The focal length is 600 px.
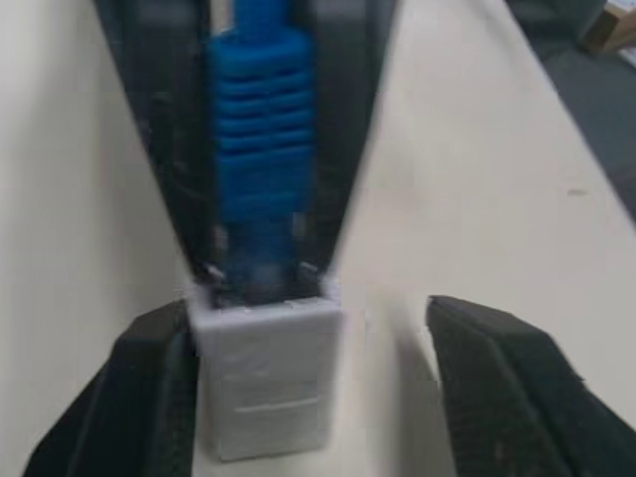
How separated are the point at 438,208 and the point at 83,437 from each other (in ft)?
0.301

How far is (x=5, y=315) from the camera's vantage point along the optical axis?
110mm

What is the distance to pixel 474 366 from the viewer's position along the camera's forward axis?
88 mm

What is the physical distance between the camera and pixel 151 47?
0.229 feet

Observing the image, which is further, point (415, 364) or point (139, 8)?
point (415, 364)

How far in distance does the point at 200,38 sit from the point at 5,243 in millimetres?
77

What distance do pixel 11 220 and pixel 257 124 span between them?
86mm

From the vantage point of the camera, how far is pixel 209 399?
9.0cm

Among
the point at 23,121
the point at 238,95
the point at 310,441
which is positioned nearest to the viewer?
the point at 238,95

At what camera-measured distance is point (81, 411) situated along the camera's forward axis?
0.232ft

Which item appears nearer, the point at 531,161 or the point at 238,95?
the point at 238,95

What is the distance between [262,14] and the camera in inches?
2.52

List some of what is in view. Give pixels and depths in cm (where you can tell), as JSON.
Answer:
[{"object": "white coupler", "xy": [265, 378], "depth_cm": 8.5}, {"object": "blue cable", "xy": [259, 124]}]

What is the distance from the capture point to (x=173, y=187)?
0.237ft

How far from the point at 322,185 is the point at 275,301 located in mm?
17

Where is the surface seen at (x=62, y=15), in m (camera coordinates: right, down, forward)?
(-0.078, -0.069, 0.177)

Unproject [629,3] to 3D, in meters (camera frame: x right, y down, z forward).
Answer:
(0.617, -0.467, 1.234)

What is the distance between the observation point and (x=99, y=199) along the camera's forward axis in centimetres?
13.1
